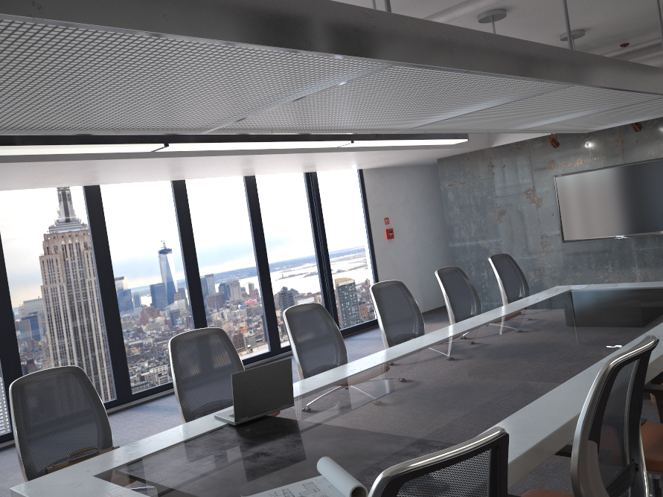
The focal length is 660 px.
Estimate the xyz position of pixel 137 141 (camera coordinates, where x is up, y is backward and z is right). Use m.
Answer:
(0.74, -4.58, -1.35)

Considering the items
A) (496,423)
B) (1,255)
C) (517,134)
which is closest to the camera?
(496,423)

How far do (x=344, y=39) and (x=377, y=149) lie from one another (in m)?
5.79

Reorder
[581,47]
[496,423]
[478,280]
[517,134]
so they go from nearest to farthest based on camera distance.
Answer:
[496,423] → [581,47] → [517,134] → [478,280]

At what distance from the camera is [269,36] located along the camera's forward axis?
208 cm

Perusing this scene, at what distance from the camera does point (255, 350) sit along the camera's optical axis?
8.95 m

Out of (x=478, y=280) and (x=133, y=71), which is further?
(x=478, y=280)

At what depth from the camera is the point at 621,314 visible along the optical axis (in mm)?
4909

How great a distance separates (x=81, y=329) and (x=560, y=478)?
5290 millimetres

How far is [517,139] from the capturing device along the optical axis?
31.6 ft

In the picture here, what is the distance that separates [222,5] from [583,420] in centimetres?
174

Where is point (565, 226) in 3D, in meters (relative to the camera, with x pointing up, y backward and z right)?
(0.31, -9.19, 3.25)

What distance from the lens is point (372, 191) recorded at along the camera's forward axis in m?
10.8

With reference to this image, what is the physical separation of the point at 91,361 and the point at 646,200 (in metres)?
7.00

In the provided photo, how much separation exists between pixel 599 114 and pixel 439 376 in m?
3.02

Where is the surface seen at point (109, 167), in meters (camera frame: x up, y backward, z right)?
(0.74, -6.00, -2.03)

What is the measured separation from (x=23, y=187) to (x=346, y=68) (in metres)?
5.01

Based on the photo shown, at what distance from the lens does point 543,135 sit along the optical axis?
30.7 ft

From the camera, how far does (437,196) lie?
12.1 metres

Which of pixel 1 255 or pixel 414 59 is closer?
pixel 414 59

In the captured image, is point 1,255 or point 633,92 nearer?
point 633,92

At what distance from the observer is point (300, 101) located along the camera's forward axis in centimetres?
312

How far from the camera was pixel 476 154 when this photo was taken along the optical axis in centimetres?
1015
